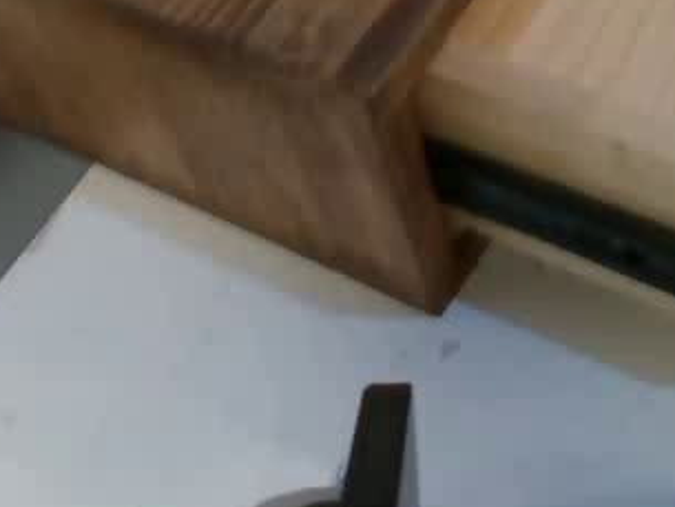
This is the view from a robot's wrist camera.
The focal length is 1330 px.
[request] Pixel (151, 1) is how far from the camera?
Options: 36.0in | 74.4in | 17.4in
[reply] 17.4in
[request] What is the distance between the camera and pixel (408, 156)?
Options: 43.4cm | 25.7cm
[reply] 43.4cm
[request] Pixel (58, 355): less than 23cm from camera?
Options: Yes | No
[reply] No
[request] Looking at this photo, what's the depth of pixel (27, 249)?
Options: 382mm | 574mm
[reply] 574mm
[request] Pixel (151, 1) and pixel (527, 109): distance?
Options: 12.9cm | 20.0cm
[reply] 12.9cm
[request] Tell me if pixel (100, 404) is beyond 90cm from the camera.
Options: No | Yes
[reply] No
